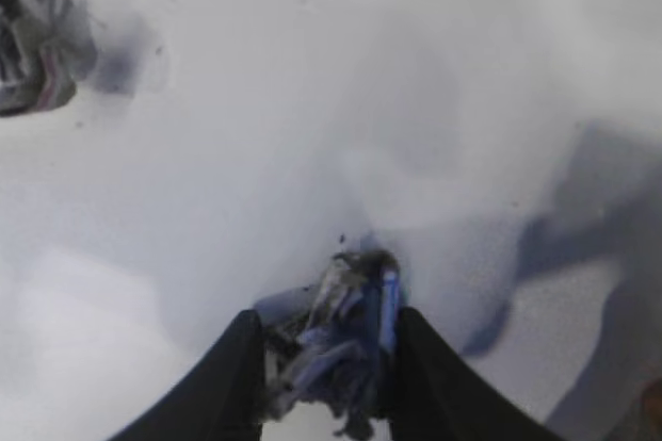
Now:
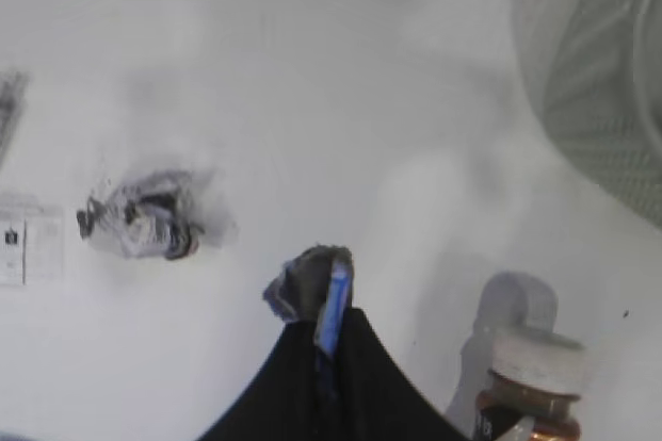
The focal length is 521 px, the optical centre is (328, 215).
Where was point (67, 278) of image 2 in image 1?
out of view
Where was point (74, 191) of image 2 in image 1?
out of view
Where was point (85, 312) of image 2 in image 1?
out of view
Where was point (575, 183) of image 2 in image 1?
out of view
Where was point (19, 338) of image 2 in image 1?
out of view
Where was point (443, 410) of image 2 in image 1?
[549, 405]
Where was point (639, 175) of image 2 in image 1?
out of view
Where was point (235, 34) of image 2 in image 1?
out of view
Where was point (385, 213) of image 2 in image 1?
[480, 31]
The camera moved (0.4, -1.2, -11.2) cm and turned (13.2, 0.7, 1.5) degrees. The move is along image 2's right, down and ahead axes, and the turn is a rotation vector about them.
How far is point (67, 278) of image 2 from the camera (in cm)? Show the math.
In image 1: out of view, so can't triangulate
Estimated depth ≈ 22.5 cm
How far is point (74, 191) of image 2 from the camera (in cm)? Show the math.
In image 1: out of view, so can't triangulate
Estimated depth ≈ 22.3 cm
